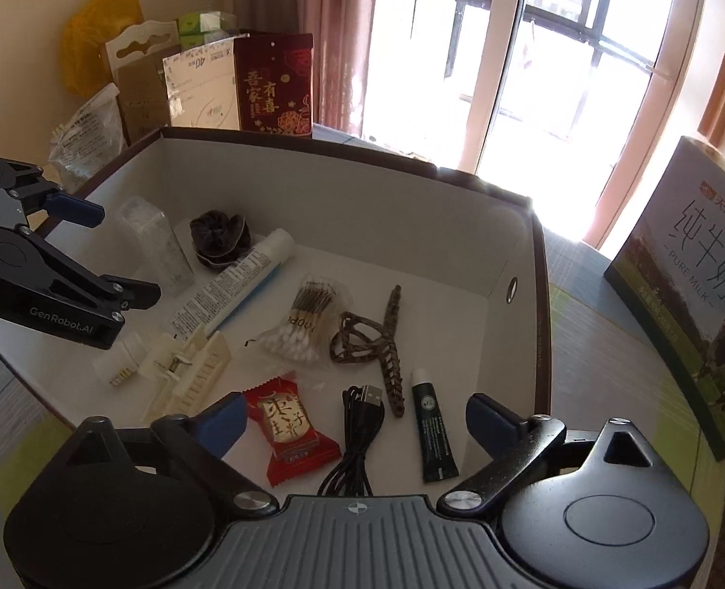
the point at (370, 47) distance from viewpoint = 46.9 inches
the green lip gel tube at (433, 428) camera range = 9.0 inches
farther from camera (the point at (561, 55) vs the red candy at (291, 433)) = the point at (561, 55)
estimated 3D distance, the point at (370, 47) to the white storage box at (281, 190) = 49.9 inches
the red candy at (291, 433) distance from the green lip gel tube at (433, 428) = 3.7 inches
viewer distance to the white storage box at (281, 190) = 11.8 inches
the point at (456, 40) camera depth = 89.9 inches
